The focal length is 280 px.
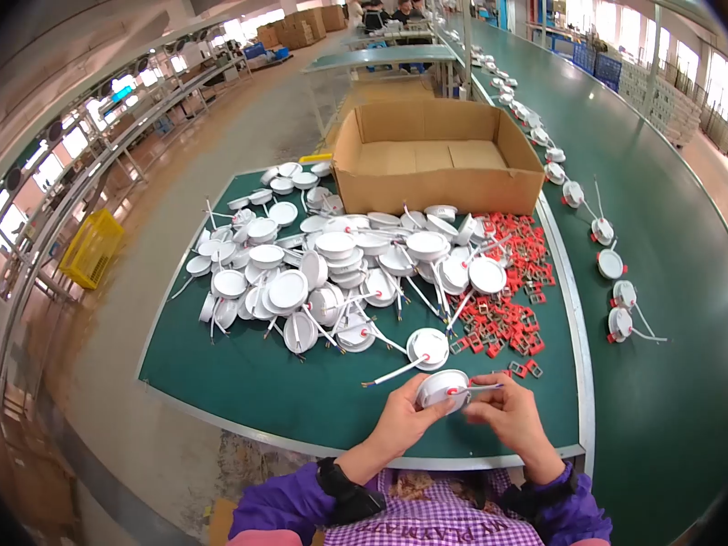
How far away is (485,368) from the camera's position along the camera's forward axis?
0.42m

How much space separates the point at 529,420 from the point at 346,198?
0.56 meters

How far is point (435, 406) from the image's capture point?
0.30 m

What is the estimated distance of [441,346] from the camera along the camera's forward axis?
1.430ft

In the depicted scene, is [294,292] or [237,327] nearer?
[294,292]

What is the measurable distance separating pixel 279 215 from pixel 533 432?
68.0 cm

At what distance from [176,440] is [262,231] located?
4.707 feet

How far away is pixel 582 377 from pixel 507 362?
16.8 centimetres

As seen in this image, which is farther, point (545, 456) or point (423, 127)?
point (423, 127)

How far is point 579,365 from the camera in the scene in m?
0.39

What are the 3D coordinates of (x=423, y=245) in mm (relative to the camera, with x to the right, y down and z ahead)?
(106, -50, 492)

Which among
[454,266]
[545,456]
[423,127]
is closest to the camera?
[545,456]

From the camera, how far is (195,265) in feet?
2.02

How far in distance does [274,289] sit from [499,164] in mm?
682

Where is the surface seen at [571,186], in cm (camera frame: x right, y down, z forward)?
(55.6, -22.9, 57.2)

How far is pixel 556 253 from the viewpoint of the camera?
524 mm

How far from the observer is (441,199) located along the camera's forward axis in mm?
570

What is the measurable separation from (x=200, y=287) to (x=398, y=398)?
56.3 centimetres

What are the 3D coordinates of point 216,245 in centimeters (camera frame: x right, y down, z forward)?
(-37.7, -6.9, 64.1)

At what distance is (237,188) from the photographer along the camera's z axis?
0.84 m

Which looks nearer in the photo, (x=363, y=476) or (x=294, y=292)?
(x=363, y=476)

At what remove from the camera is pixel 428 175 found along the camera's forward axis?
1.682 feet

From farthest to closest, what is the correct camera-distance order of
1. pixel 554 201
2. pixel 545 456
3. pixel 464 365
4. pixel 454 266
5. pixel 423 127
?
pixel 423 127, pixel 554 201, pixel 454 266, pixel 464 365, pixel 545 456
